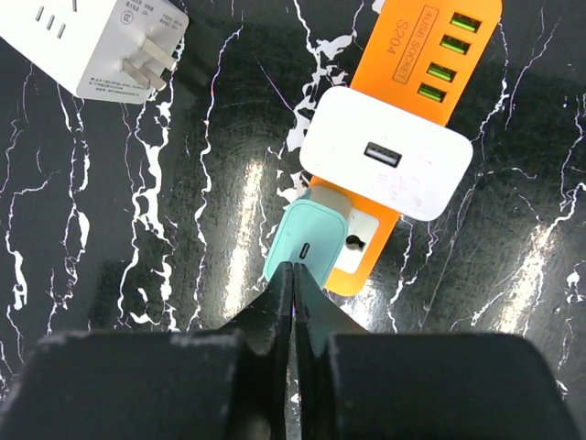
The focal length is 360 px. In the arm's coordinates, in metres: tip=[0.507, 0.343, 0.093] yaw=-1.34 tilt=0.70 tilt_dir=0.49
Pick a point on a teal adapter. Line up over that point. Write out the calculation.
Teal adapter: pixel (307, 240)
Going straight down, the gripper lands at: (320, 231)
Error right in the image ≈ 0.006 m (as if seen from straight overhead; perspective puts the point's pixel left of the landing spot)
Error up in the image ≈ 0.013 m (as if seen from straight overhead; perspective puts the point's pixel below the landing spot)
Image right, in the arm's axes = (cos(yaw), sin(yaw)) = (cos(-1.34), sin(-1.34)) = (0.229, -0.973)
Image up, in the arm's axes = (-sin(yaw), cos(yaw)) = (0.973, 0.229)
Move = error right · image right + error up · image up = 0.006 · (0.229, -0.973) + 0.013 · (0.973, 0.229) = (0.014, -0.003) m
Goal = tip + move = (0.507, 0.343) + (0.014, -0.003) = (0.521, 0.340) m
Distance to move = √(0.014² + (-0.003)²) = 0.014 m
Lined up already (within 0.02 m)? 0.014 < 0.02, so yes
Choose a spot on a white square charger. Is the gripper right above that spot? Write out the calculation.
White square charger: pixel (386, 151)
Going straight down, the gripper lands at: (320, 231)
Error right in the image ≈ 0.036 m
Error up in the image ≈ 0.049 m
Image right, in the arm's axes = (cos(yaw), sin(yaw)) = (cos(-1.34), sin(-1.34)) = (0.229, -0.973)
Image up, in the arm's axes = (-sin(yaw), cos(yaw)) = (0.973, 0.229)
Move = error right · image right + error up · image up = 0.036 · (0.229, -0.973) + 0.049 · (0.973, 0.229) = (0.056, -0.024) m
Goal = tip + move = (0.507, 0.343) + (0.056, -0.024) = (0.563, 0.319) m
Distance to move = √(0.056² + (-0.024)²) = 0.061 m
Lined up (within 0.02 m)? 0.061 ≥ 0.02, so no
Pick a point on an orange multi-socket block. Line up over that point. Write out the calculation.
Orange multi-socket block: pixel (439, 55)
Going straight down, the gripper lands at: (320, 231)
Error right in the image ≈ 0.059 m
Error up in the image ≈ 0.091 m
Image right, in the arm's axes = (cos(yaw), sin(yaw)) = (cos(-1.34), sin(-1.34)) = (0.229, -0.973)
Image up, in the arm's axes = (-sin(yaw), cos(yaw)) = (0.973, 0.229)
Move = error right · image right + error up · image up = 0.059 · (0.229, -0.973) + 0.091 · (0.973, 0.229) = (0.102, -0.037) m
Goal = tip + move = (0.507, 0.343) + (0.102, -0.037) = (0.609, 0.306) m
Distance to move = √(0.102² + (-0.037)²) = 0.109 m
Lined up already (within 0.02 m)? 0.109 ≥ 0.02, so no
